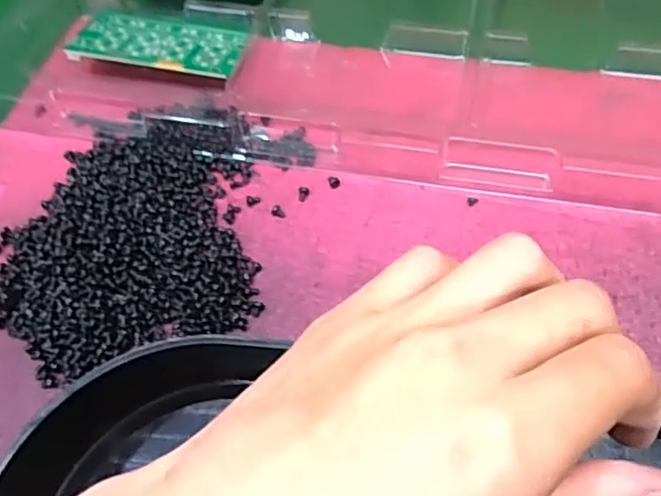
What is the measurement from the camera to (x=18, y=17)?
0.383m

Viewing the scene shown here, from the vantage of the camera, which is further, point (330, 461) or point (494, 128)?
point (494, 128)

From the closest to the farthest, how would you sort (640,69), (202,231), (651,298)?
(651,298) → (202,231) → (640,69)

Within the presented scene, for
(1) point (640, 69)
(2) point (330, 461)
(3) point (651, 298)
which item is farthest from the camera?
(1) point (640, 69)

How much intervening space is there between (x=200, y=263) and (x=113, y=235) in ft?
0.139

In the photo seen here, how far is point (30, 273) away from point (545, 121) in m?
0.252

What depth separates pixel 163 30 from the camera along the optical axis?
35.6 cm

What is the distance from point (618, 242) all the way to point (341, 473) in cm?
19.2

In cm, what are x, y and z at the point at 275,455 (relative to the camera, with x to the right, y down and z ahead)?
(-1.2, 4.7, 14.4)

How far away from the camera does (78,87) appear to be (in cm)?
34.6

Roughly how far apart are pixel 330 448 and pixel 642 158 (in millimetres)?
230

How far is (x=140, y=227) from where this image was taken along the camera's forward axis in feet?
0.953

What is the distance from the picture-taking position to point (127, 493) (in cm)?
15.6

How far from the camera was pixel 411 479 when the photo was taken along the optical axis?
0.425 ft

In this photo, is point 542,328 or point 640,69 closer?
point 542,328

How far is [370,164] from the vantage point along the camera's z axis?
307 millimetres

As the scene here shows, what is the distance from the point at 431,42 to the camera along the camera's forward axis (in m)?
0.338

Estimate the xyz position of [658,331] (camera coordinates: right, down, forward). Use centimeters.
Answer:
(13.2, 3.3, 25.5)

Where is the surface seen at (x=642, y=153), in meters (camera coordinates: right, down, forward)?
(0.147, -0.044, 0.298)

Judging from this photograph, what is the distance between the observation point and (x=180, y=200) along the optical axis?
0.300 m

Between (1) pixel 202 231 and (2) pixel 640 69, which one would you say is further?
(2) pixel 640 69

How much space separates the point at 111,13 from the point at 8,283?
172 millimetres
